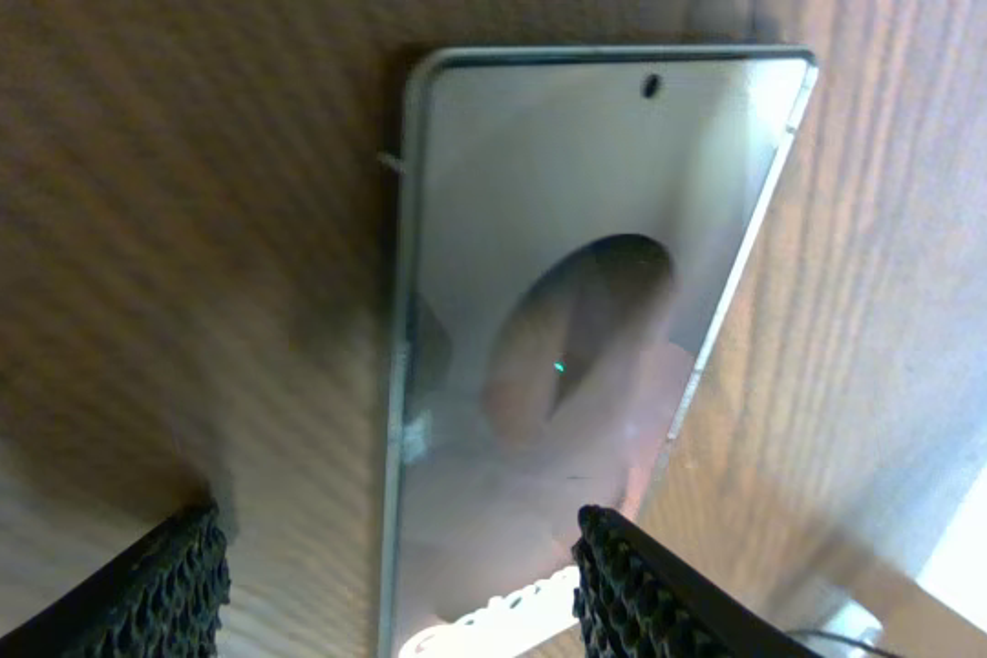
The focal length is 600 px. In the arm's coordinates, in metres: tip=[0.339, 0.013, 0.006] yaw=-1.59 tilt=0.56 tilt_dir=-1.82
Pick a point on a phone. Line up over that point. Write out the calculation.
Phone: at (594, 156)
Going straight down, the gripper lands at: (354, 468)
Gap right in the image ≈ 0.036 m
Gap up in the image ≈ 0.055 m
Image right, in the arm's axes = (cos(yaw), sin(yaw)) = (cos(-1.59), sin(-1.59)) = (-0.019, -1.000)
Image up, in the arm's axes = (-sin(yaw), cos(yaw)) = (1.000, -0.019)
Move = gap right · image right + gap up · image up = 0.036 · (-0.019, -1.000) + 0.055 · (1.000, -0.019) = (0.054, -0.037) m
Target = tip + move = (0.339, 0.013) + (0.054, -0.037) = (0.393, -0.024) m
Length of the move = √(0.054² + (-0.037)²) = 0.065 m
Lined up before moving (within 0.02 m)? 0.065 ≥ 0.02, so no
